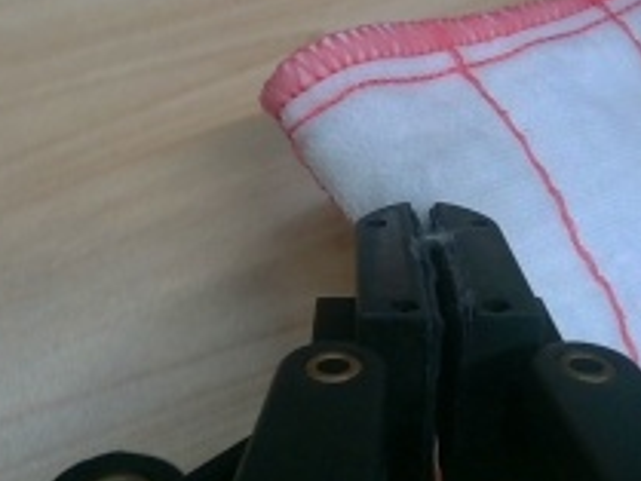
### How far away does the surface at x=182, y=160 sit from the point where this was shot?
about 15.6 centimeters

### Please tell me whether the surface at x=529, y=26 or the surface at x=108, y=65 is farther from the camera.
the surface at x=108, y=65

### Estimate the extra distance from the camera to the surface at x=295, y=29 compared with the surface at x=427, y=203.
about 6.8 centimeters

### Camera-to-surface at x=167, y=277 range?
about 14.2 centimeters

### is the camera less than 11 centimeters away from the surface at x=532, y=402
yes

